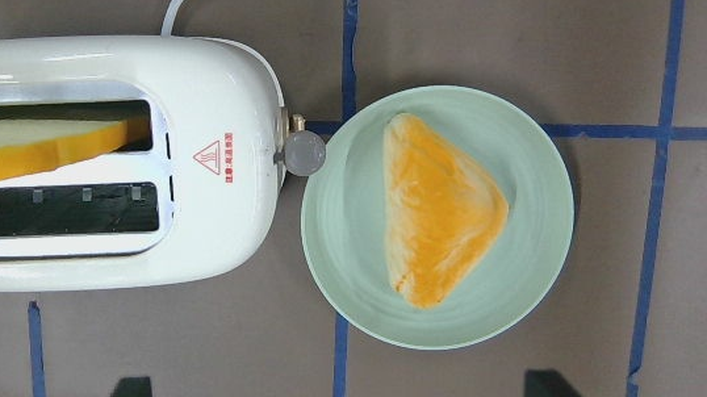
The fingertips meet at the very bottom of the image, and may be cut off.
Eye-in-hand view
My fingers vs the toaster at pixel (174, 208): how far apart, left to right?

Left: 7.0 centimeters.

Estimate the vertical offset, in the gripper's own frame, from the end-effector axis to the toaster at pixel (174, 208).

Up: 2.0 centimeters.

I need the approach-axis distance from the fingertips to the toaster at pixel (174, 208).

~14.7 centimeters.

